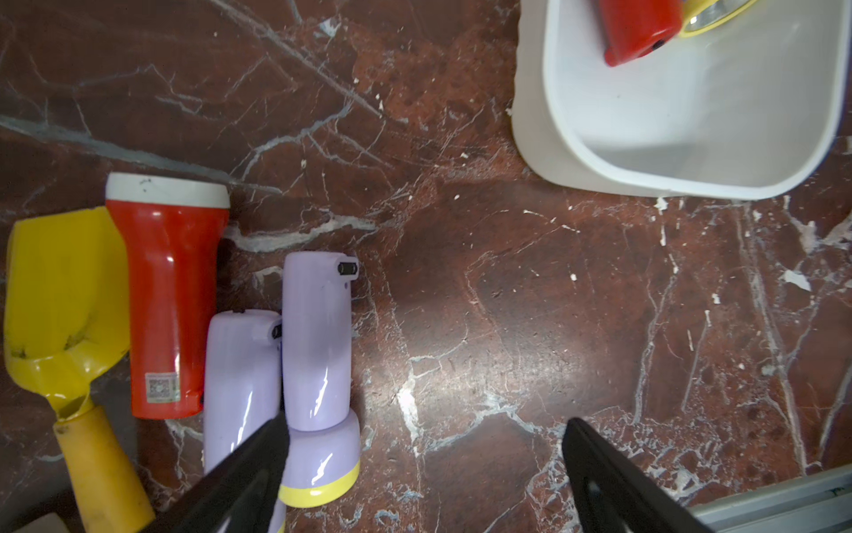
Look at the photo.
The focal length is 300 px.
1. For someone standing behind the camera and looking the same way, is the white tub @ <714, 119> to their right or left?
Right.
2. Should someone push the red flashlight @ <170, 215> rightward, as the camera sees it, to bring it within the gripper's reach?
Yes.
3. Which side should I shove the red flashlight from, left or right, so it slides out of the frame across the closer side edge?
Right.
